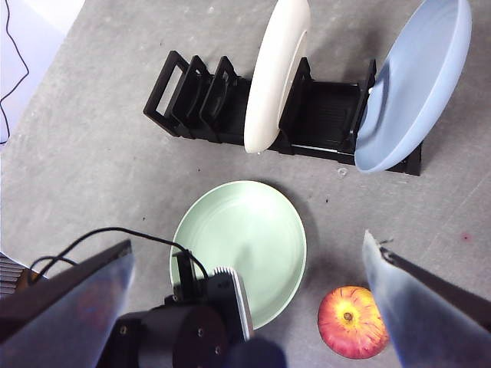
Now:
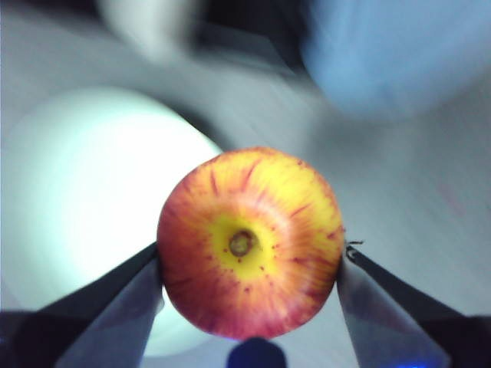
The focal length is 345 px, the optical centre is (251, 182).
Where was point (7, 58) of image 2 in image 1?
[176, 162]
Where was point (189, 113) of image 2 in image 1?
[275, 187]
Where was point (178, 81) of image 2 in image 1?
[269, 169]
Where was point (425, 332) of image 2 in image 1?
on the gripper
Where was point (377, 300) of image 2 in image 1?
on the gripper
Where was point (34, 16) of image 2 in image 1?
[192, 139]
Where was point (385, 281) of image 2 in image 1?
on the gripper
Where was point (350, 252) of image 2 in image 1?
on the gripper
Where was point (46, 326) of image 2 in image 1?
on the gripper
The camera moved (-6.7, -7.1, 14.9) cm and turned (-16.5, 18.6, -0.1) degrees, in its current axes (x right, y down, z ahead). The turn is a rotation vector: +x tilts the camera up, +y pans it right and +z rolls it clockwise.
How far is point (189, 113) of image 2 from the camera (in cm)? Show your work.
Same point in image 1: (275, 187)
Lens distortion: small
Corrected for the turn = (275, 187) rotated by (16.5, -18.6, 0.1) degrees = (159, 83)
Disparity in x = 159 − 189 = -30 px
Pixels from centre = 159 − 251 = -92 px
Depth = (focal length × move right − pixels from centre × move ahead) ÷ disparity = (345 × (-6.7) − (-92) × 14.9) ÷ (-30) = (-2311.5 − (-1370.8)) ÷ (-30) = -940.7 ÷ (-30) = 31.4 cm
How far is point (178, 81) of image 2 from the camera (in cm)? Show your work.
Same point in image 1: (269, 169)
Lens distortion: small
Corrected for the turn = (269, 169) rotated by (16.5, -18.6, 0.1) degrees = (152, 62)
Disparity in x = 152 − 178 = -26 px
Pixels from centre = 152 − 251 = -99 px
Depth = (focal length × move right − pixels from centre × move ahead) ÷ disparity = (345 × (-6.7) − (-99) × 14.9) ÷ (-26) = (-2311.5 − (-1475.1)) ÷ (-26) = -836.4 ÷ (-26) = 32.2 cm
